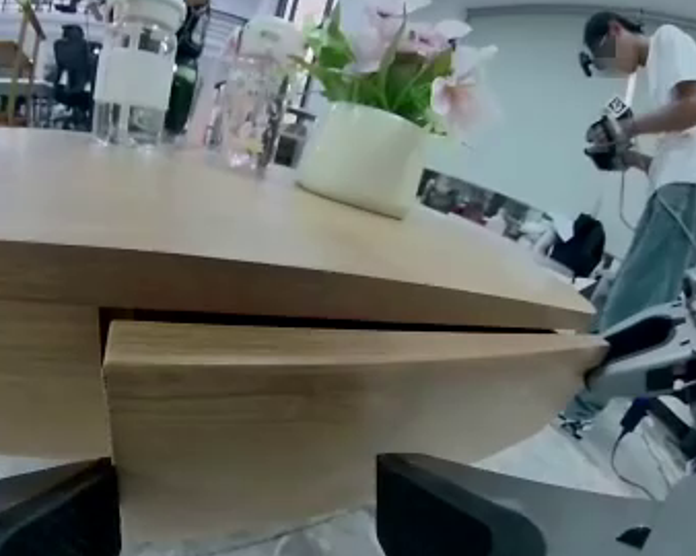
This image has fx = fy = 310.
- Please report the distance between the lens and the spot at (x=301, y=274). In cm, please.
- The spot at (x=301, y=274) sits 8.1 cm from the camera.
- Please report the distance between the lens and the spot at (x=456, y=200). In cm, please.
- The spot at (x=456, y=200) sits 308.9 cm from the camera.
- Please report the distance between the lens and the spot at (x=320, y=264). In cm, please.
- The spot at (x=320, y=264) sits 8.7 cm from the camera.
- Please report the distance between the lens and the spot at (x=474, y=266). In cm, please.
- The spot at (x=474, y=266) sits 18.5 cm from the camera.
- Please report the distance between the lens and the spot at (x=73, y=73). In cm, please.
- The spot at (x=73, y=73) sits 216.2 cm from the camera.
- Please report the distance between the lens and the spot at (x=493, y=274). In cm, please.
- The spot at (x=493, y=274) sits 18.6 cm from the camera.
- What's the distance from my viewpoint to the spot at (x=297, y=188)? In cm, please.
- Seen from the camera, the spot at (x=297, y=188) lies at a depth of 25.5 cm.
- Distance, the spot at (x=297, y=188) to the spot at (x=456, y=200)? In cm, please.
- The estimated distance from the spot at (x=456, y=200) to the spot at (x=297, y=188) is 310.6 cm.
